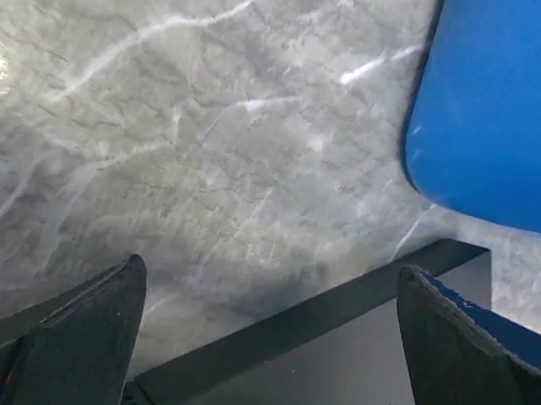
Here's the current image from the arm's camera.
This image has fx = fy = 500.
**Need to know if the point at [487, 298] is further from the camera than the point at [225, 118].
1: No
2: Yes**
2: Yes

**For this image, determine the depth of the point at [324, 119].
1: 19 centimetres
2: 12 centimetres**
1: 19 centimetres

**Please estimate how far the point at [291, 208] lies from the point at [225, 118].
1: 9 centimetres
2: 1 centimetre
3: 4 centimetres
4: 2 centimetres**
3: 4 centimetres

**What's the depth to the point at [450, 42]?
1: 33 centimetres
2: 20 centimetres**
2: 20 centimetres

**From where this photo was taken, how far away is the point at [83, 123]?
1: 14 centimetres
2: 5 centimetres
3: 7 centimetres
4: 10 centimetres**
1: 14 centimetres

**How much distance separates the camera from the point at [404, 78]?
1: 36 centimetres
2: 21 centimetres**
2: 21 centimetres

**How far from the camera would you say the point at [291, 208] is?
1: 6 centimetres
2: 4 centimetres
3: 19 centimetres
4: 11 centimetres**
3: 19 centimetres

